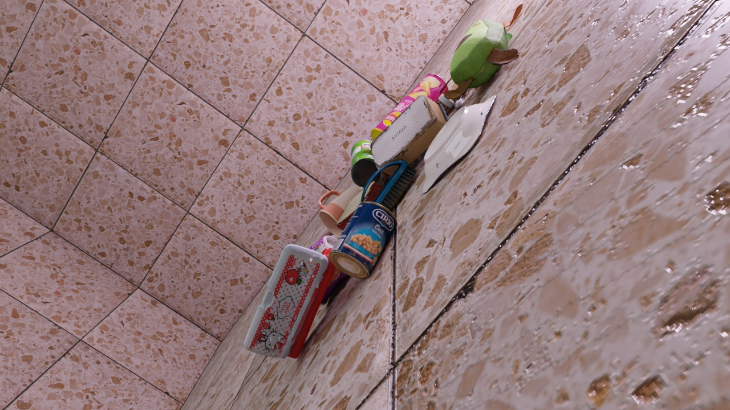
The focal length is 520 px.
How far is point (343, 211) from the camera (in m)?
1.23
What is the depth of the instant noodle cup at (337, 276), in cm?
100.8
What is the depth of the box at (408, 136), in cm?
106.3
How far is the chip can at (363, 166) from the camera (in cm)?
125.1
